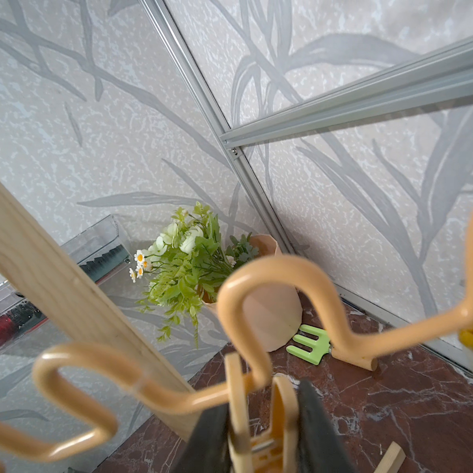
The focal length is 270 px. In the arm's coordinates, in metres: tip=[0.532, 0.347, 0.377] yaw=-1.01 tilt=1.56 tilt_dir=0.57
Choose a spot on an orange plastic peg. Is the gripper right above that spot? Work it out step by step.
Orange plastic peg: at (285, 410)
Where the gripper would land: (262, 389)
Gap right in the image ≈ 0.011 m
Gap up in the image ≈ -0.014 m
Image right, in the arm's axes = (cos(yaw), sin(yaw)) = (cos(-1.01), sin(-1.01)) = (0.532, -0.847)
Image up, in the arm's axes = (-sin(yaw), cos(yaw)) = (0.847, 0.532)
Move = gap right · image right + gap up · image up = 0.011 · (0.532, -0.847) + (-0.014) · (0.847, 0.532) = (-0.006, -0.017) m
New position = tip + move = (0.532, 0.347) + (-0.006, -0.017) = (0.526, 0.330) m
Length of the move = √((-0.006)² + (-0.017)²) = 0.018 m
Lined up (within 0.02 m)? 0.018 < 0.02, so yes
